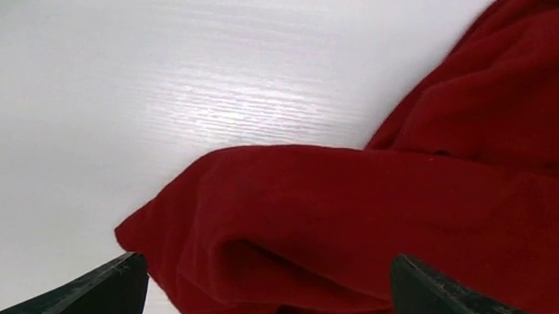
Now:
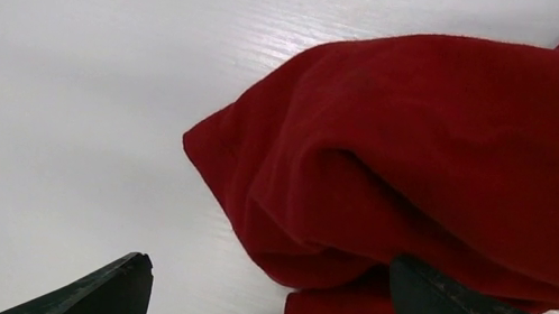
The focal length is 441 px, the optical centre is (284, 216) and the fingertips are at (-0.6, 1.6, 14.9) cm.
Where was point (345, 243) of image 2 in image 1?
[254, 297]
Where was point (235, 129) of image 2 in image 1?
[157, 222]
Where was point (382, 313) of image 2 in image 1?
out of view
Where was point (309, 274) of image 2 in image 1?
out of view
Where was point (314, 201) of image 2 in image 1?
[227, 272]
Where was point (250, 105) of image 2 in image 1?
[167, 202]
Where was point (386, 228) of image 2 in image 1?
[280, 281]
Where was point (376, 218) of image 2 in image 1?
[272, 276]
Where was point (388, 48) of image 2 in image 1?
[261, 156]
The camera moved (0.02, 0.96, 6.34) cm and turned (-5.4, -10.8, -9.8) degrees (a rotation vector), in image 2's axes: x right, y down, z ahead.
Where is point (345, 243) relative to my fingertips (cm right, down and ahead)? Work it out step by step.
Match in image 1: (254, 297)
Lens distortion: small
Without the rotation = (254, 297) rotated by (5.4, 10.8, 9.8) degrees = (327, 256)
Shift in x = 327 - 345 = -18 px
Pixels from centre = 327 - 284 = 43 px
Depth = (focal length * move right - pixels from centre * move ahead) / shift = (441 * 0.02 - 43 * 6.34) / (-18) = (8.82 - 272.62) / (-18) = -263.8 / (-18) = 14.7 cm
Right of the camera = (x - centre x) * depth / focal length = (345 - 284) * 14.7 / 441 = 2.0 cm
Down from the camera = (y - centre y) * depth / focal length = (243 - 216) * 14.7 / 441 = 0.9 cm
From the fingertips = (right, down, depth) - fingertips = (2.0, 0.9, 14.7) - (-0.6, 1.6, 14.9) = (2.6, -0.7, -0.2) cm
Between the fingers? maybe
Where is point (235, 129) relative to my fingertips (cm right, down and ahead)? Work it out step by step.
Match in image 1: (157, 222)
Lens distortion: small
Without the rotation = (157, 222) rotated by (5.4, 10.8, 9.8) degrees = (247, 167)
Shift in y = 167 - 129 = 38 px
Pixels from centre = 167 - 216 = -49 px
Depth = (focal length * move down - pixels from centre * move ahead) / shift = (441 * 0.96 - (-49) * 6.34) / 38 = (423.36 - (-310.66)) / 38 = 734.02 / 38 = 19.3 cm
Right of the camera = (x - centre x) * depth / focal length = (235 - 284) * 19.3 / 441 = -2.1 cm
Down from the camera = (y - centre y) * depth / focal length = (129 - 216) * 19.3 / 441 = -3.8 cm
From the fingertips = (right, down, depth) - fingertips = (-2.1, -3.8, 19.3) - (-0.6, 1.6, 14.9) = (-1.5, -5.4, 4.4) cm
Between the fingers? no
